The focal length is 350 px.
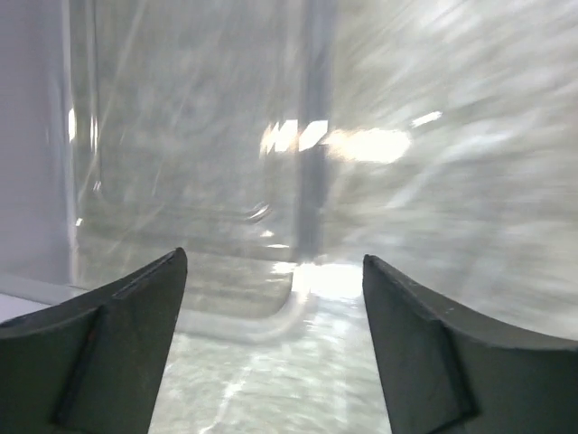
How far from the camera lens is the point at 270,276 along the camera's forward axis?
0.997ft

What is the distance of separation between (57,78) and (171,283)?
321 millimetres

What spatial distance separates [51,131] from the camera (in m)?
0.348

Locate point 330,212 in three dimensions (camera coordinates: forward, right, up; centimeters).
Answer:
(27.9, 3.4, 0.6)

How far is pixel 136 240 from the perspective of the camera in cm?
34.3

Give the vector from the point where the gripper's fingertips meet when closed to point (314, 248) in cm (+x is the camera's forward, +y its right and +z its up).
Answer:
(13.8, 2.8, -0.6)

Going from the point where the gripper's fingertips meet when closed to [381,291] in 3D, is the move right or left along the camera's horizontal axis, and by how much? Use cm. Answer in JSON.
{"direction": "right", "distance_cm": 3.9}

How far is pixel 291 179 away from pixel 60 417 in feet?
0.754

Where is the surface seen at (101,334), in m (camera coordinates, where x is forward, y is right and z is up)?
(0.084, -0.044, -0.028)

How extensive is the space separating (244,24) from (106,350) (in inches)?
10.53

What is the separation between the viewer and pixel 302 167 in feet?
0.921

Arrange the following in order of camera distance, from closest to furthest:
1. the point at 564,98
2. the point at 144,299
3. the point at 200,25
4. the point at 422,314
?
the point at 422,314, the point at 144,299, the point at 564,98, the point at 200,25

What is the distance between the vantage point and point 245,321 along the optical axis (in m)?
0.318

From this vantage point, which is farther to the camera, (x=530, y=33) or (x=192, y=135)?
(x=192, y=135)

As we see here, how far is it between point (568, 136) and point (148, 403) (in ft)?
0.898

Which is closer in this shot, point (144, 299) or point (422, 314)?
point (422, 314)

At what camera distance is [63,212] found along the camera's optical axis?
36.3 centimetres

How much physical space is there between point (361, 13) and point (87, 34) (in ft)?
0.827

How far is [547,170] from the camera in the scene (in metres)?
0.229

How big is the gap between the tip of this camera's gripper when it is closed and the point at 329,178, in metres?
0.141

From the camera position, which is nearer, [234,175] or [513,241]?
[513,241]

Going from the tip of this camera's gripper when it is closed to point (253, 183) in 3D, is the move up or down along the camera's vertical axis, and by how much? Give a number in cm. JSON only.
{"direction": "up", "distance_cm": 4.8}

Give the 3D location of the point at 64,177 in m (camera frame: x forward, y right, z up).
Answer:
(0.356, -0.227, 0.042)

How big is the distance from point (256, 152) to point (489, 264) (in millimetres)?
194

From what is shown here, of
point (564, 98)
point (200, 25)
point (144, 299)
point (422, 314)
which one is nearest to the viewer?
point (422, 314)

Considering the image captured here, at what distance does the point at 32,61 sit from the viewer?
1.086 feet

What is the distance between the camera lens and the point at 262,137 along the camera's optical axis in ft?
0.943
